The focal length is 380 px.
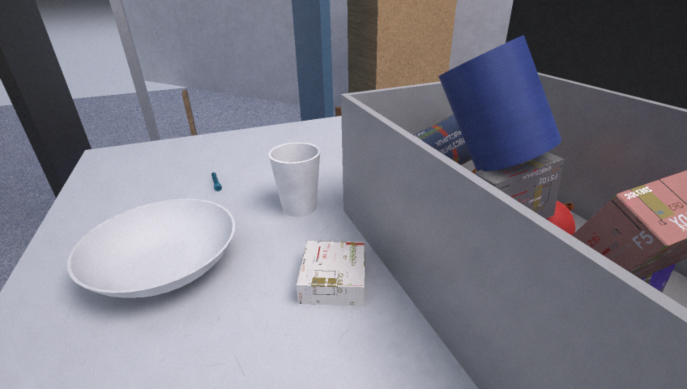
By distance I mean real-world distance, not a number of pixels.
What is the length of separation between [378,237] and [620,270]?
27.9cm

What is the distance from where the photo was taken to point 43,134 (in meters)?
1.276

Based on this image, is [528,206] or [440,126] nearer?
[528,206]

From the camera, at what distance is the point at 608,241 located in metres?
0.232

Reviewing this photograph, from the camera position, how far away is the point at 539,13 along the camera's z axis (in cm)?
88.8

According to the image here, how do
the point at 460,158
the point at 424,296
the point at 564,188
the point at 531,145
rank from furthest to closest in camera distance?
the point at 564,188 > the point at 460,158 > the point at 424,296 > the point at 531,145

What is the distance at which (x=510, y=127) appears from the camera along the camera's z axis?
33.8cm

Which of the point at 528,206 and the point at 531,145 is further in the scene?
the point at 528,206

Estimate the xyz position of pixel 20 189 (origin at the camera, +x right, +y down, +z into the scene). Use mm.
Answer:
(-1947, -32, 2272)

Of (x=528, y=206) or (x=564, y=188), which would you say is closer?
(x=528, y=206)

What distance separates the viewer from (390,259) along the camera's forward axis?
0.426 meters

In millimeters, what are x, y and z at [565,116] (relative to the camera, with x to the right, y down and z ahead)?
(300, -106, 508)

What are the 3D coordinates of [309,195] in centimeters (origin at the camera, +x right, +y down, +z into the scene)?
(-4.7, 0.2, 52.3)

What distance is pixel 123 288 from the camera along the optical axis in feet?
1.341

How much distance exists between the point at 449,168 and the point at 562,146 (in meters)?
0.330

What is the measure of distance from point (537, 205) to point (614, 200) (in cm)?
17.1

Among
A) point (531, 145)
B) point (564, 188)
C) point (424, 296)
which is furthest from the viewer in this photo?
point (564, 188)

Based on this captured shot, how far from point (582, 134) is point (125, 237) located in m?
0.599

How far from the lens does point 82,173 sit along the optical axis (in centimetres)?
67.5

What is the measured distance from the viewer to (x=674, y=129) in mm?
395

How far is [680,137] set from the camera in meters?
0.391

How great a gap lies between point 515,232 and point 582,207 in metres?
0.355

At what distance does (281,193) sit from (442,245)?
0.887 ft
